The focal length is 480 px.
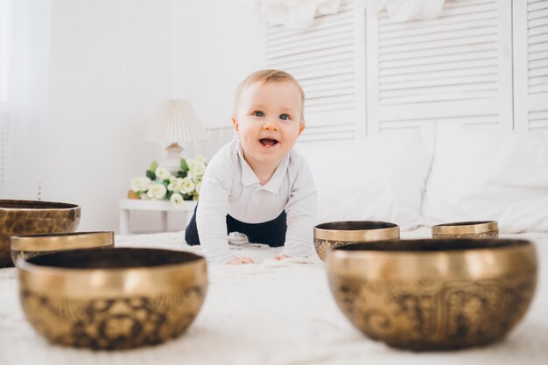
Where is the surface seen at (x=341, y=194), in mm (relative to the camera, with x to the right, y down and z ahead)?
(286, 52, 2014)

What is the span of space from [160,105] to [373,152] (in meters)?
1.64

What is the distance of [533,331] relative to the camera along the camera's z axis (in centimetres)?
49

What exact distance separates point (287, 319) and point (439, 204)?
59.6 inches

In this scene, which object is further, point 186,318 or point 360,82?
point 360,82

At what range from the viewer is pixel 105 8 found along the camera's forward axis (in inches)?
130

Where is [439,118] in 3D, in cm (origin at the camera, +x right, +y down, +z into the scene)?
(89, -34, 256)

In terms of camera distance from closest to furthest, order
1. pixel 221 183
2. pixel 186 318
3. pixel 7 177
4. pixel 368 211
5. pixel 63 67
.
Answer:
pixel 186 318
pixel 221 183
pixel 368 211
pixel 7 177
pixel 63 67

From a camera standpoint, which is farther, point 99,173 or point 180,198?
point 99,173

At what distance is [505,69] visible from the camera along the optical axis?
2.43m

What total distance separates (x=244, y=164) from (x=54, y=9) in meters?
2.11

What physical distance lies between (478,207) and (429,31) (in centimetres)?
122

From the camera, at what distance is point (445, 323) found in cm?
39

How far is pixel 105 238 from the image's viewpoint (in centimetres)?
74

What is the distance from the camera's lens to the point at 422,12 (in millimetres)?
2562

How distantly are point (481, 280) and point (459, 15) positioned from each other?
8.15 ft

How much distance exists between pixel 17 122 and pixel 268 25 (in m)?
1.62

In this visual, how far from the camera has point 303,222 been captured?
1508 mm

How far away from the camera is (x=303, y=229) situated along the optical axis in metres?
1.49

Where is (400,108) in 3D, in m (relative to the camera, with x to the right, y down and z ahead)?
(0.70, -0.41, 2.66)

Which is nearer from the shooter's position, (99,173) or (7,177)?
(7,177)

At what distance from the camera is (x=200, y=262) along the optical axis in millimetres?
455

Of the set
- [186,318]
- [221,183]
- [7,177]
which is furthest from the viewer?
[7,177]
